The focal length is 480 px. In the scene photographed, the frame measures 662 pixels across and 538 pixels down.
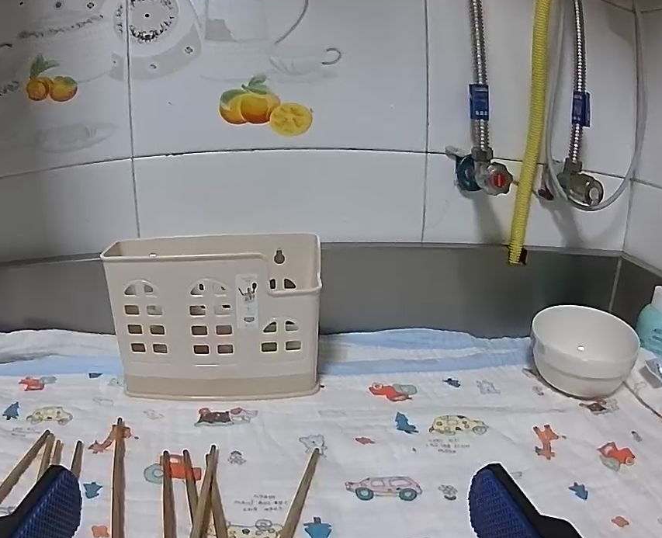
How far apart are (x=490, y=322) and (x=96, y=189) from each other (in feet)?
1.665

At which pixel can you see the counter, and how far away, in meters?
[428, 282], 0.566 meters

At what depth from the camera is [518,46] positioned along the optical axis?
515mm

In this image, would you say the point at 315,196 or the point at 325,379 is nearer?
the point at 325,379

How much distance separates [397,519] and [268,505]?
9.3 cm

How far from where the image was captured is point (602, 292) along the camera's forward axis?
1.994ft

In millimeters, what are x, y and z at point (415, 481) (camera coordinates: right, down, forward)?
(68, 159, 335)

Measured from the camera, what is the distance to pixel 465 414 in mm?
419

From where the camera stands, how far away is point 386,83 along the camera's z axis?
0.514 metres

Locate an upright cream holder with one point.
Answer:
[214, 317]

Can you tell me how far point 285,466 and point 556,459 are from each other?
0.234 metres

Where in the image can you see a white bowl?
(584, 349)

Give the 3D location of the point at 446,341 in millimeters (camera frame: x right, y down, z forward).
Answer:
(142, 85, 566)

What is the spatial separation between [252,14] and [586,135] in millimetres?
440

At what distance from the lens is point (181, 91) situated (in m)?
0.482

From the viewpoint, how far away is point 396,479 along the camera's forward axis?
1.108ft

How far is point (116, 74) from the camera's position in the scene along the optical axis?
1.518 feet

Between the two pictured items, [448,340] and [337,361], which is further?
[448,340]

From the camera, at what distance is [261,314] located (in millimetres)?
416

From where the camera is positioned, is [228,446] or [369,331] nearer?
[228,446]

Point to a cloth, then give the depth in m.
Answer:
(428, 507), 0.309 m
